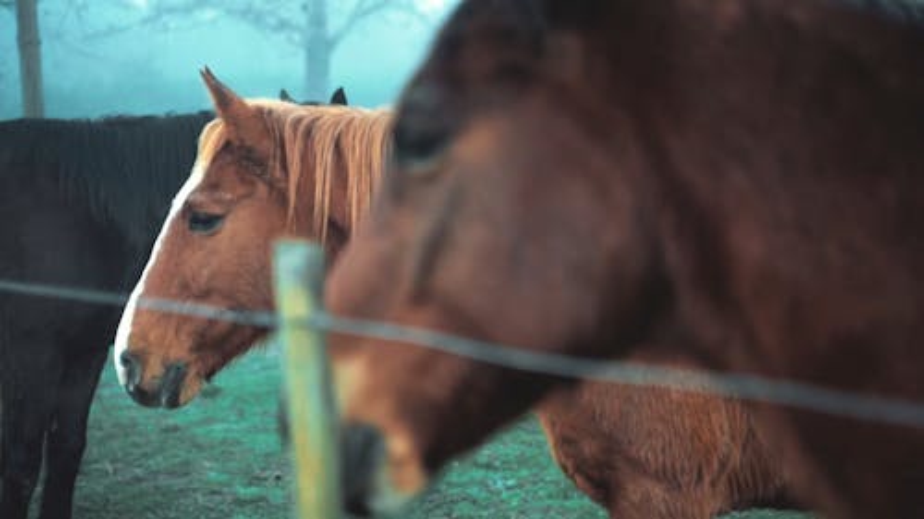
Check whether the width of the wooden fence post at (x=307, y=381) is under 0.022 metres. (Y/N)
N

